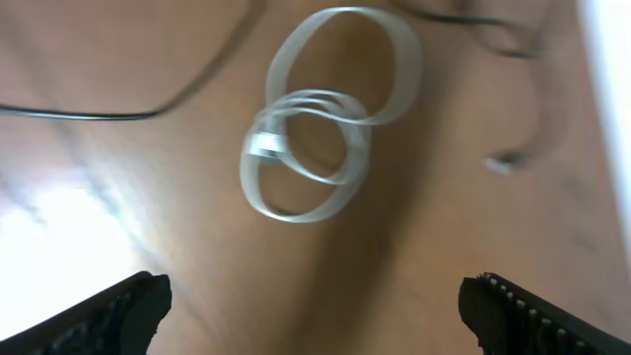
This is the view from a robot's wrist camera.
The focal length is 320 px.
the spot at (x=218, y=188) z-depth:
255 mm
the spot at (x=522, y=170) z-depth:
359 mm
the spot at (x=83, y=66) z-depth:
216 mm
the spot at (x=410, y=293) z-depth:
329 mm
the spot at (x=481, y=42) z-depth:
321 mm
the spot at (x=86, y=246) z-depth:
229 mm
